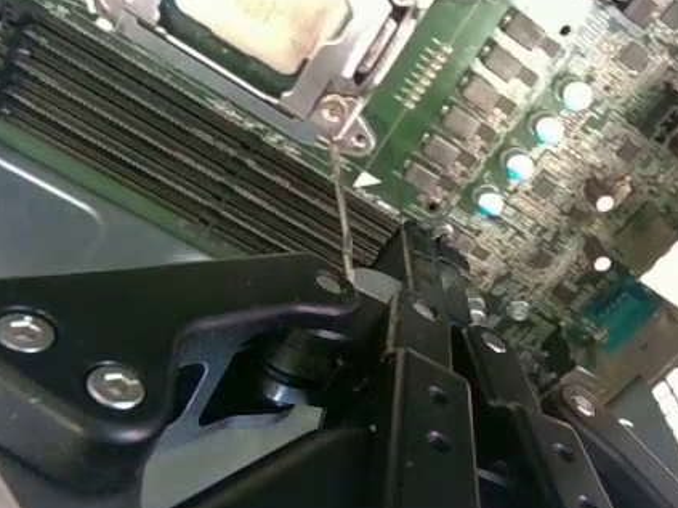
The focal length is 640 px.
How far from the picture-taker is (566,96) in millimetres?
182

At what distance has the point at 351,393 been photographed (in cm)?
10.9

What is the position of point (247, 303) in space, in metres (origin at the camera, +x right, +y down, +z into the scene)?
(-0.014, 0.008, 0.096)

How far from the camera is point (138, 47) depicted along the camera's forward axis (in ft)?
0.634

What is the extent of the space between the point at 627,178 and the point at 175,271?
0.161 m

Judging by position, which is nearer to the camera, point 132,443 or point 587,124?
point 132,443

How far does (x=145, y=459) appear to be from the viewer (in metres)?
0.071

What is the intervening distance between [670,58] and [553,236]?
0.209 feet

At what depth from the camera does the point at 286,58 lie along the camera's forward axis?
0.186 meters

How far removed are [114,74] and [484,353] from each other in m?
0.143

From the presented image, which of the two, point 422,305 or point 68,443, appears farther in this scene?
point 422,305

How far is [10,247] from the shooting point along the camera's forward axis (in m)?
0.211

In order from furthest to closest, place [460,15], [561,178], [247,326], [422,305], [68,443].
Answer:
[561,178]
[460,15]
[422,305]
[247,326]
[68,443]

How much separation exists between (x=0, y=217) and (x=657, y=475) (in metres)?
0.198

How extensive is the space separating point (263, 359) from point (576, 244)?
144 millimetres

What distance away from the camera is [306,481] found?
0.242 ft

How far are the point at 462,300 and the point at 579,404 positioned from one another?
0.035 m

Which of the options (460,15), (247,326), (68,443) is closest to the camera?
(68,443)

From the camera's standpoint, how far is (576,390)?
4.64 inches

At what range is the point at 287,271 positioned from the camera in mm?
109

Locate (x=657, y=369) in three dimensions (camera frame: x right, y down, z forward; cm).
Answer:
(10.2, 3.7, 19.6)

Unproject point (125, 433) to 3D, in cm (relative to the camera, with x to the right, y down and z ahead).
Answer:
(-2.2, 1.9, 6.6)

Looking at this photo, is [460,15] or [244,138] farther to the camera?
[244,138]
